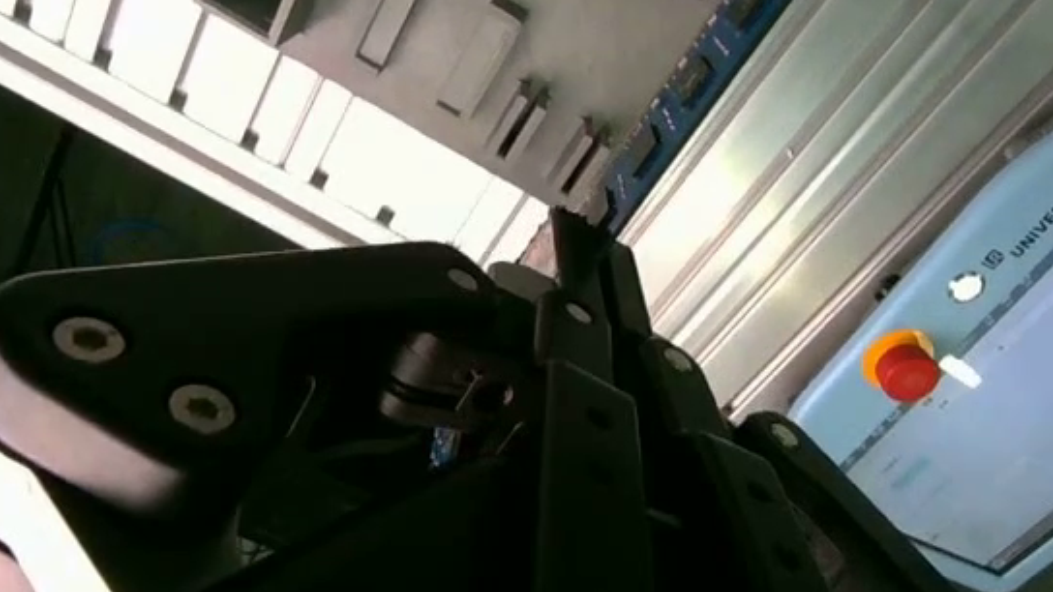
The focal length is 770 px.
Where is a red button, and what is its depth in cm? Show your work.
Location: (906, 372)
Opposite edges: (886, 352), (928, 394)
Size in pixels = √((928 - 886)² + (394 - 352)²) = 59 px
Actual size ≈ 3.0 cm
Depth = focal length · actual size / size in pixels = 770 · 3.0 / 59 = 39.2 cm
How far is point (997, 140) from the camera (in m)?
0.38
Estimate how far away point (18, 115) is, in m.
1.21
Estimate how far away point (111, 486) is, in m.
0.07
